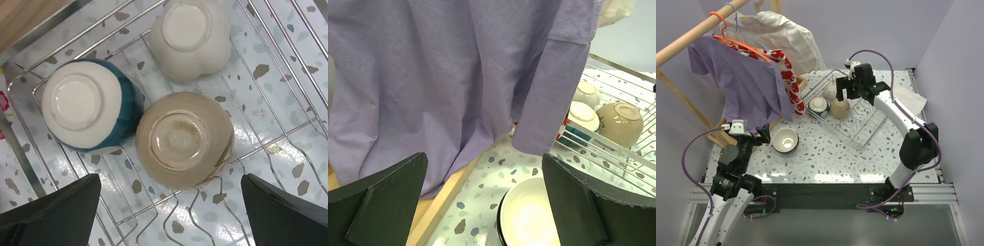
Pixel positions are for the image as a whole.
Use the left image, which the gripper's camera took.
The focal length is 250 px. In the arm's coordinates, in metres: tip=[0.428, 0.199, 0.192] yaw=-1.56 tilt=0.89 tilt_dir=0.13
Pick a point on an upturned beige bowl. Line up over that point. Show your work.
Upturned beige bowl: at (184, 139)
Spot straight below the gripper: (184, 168)
Offset right in the image ≈ -0.001 m
Offset up in the image ≈ 0.027 m
Image right, in the arm's axes = (cos(yaw), sin(yaw)) = (cos(-1.56), sin(-1.56)) = (0.011, -1.000)
Image up, in the arm's axes = (-sin(yaw), cos(yaw)) = (1.000, 0.011)
Move = offset right × image right + offset up × image up = -0.001 × (0.011, -1.000) + 0.027 × (1.000, 0.011) = (0.027, 0.001) m
New position = tip + move = (0.428, 0.199) + (0.027, 0.001) = (0.455, 0.200) m
Distance to move = √(0.027² + 0.001²) = 0.027 m
Lined up before the move (within 0.02 m)? 0.027 ≥ 0.02, so no
